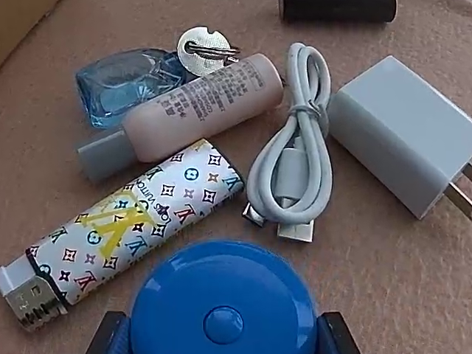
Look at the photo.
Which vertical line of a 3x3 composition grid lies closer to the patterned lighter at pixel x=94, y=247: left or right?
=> left
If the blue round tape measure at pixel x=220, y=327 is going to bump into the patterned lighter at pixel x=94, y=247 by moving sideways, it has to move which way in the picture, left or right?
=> left
